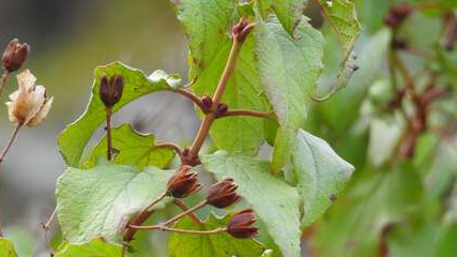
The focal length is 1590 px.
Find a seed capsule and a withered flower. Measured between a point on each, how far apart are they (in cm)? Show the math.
Seed capsule: at (183, 182), depth ≈ 45.7 cm
Withered flower: at (29, 101), depth ≈ 49.7 cm
Difference across the image ≈ 5.5 cm
Depth difference = 49.7 - 45.7 = 4.0 cm
Total distance = √(difference across the image² + depth difference²) = √(5.5² + 4.0²) = 6.8 cm
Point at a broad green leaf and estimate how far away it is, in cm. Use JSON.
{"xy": [288, 76], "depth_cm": 47.3}
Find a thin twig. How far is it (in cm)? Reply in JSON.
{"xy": [216, 97], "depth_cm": 48.9}
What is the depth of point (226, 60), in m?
0.504
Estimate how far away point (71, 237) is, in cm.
45.6
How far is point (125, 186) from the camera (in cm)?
46.3
